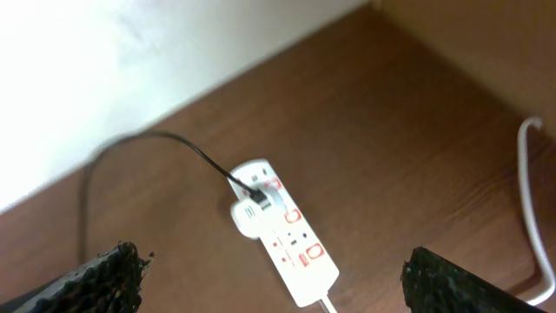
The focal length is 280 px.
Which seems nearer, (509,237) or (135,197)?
(509,237)

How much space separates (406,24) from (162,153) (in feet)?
1.691

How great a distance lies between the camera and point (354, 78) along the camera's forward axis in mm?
504

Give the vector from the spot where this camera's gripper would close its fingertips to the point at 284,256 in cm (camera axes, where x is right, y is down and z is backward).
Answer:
(1.2, 9.5, -26.6)

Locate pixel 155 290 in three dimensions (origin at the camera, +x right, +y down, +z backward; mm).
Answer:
(-168, 189, -391)

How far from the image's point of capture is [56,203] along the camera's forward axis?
47.9cm

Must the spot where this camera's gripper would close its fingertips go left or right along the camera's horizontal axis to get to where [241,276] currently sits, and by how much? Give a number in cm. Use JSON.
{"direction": "left", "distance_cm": 4.6}

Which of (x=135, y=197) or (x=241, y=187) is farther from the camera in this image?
(x=135, y=197)

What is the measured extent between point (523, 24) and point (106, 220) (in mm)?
665

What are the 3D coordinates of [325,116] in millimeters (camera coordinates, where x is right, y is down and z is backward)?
(84, -65, -477)

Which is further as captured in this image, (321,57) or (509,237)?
(321,57)

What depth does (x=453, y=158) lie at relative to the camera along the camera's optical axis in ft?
1.350

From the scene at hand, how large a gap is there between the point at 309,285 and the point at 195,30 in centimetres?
39.9

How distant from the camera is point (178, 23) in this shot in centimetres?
41.2

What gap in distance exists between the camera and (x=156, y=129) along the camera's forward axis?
1.697ft

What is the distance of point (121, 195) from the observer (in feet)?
1.534

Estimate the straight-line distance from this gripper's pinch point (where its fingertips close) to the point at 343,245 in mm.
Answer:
313

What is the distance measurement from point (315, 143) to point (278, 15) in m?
0.239

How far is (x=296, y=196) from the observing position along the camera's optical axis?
0.422 metres

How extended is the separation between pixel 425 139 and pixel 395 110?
2.61 inches

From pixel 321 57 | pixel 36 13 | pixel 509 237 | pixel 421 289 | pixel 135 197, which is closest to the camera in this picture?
pixel 421 289

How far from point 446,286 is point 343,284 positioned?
0.318m

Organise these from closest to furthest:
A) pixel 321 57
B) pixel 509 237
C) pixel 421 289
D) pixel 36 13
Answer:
pixel 421 289
pixel 36 13
pixel 509 237
pixel 321 57

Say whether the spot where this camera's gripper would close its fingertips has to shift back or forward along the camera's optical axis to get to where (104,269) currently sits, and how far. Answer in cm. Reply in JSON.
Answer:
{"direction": "back", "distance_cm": 1.8}

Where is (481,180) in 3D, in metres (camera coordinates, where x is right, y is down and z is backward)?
(0.289, 0.035, -0.392)

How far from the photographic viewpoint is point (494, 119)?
430 mm

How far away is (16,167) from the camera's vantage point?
0.444 m
